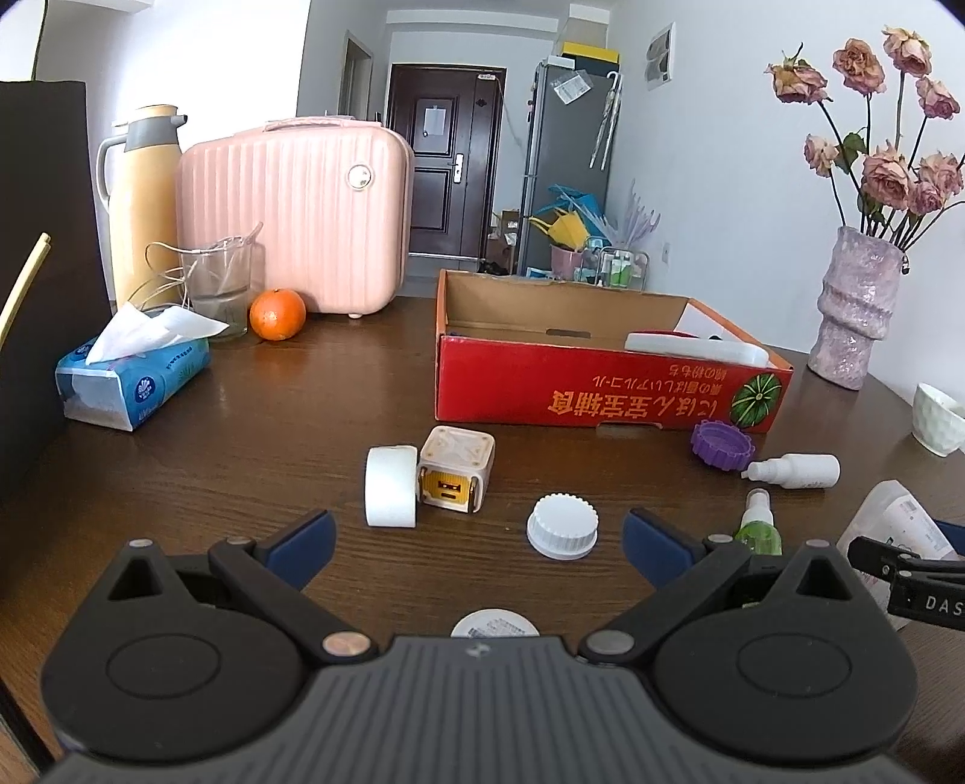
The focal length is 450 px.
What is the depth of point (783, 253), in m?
0.977
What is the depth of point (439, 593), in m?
0.208
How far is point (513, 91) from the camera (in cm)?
376.8
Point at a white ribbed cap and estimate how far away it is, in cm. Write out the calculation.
Position in the image: (562, 533)
Opposite edges: (526, 523), (597, 530)
Size in the image = sqrt((597 - 526)^2 + (530 - 523)^2) = 71 px
Actual size ≈ 4.0 cm
Distance from the camera = focal length * actual size / size in the image = 450 * 4.0 / 71 = 25.4 cm
